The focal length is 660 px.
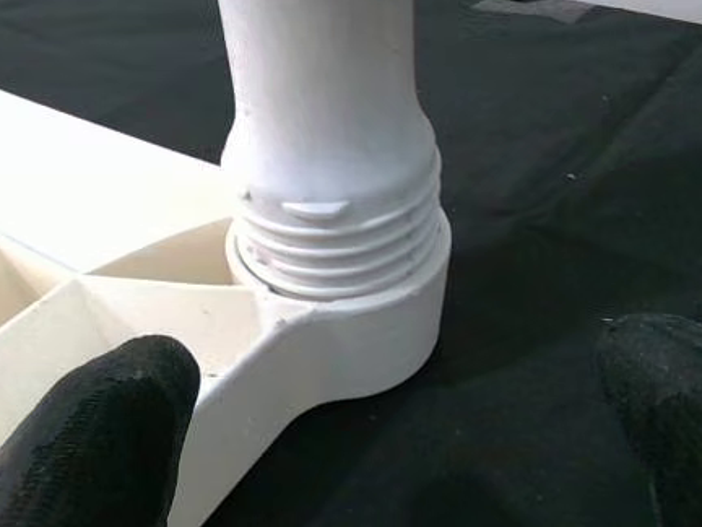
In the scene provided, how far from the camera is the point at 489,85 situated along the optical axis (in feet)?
1.189

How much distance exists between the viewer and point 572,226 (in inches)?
10.72

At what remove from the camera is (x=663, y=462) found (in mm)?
81

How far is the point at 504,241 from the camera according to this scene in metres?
0.265

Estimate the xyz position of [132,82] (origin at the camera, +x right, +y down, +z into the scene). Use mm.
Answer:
(-133, -110, 405)

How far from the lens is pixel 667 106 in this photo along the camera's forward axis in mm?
344

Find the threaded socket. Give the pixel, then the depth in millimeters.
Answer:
[337, 291], 175 millimeters

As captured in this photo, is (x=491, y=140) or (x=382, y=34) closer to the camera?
(x=382, y=34)

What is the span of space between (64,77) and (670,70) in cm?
36.3

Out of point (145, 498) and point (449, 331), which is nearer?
point (145, 498)

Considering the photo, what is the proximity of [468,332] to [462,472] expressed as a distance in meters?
0.053

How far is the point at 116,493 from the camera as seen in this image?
0.073 m

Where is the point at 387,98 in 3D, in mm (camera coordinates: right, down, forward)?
(8, -38, 153)

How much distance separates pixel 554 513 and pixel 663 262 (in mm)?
120

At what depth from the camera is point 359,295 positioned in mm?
177

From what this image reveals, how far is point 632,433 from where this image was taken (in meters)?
0.088

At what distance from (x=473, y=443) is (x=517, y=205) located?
4.80 inches

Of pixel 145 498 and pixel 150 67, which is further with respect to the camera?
pixel 150 67
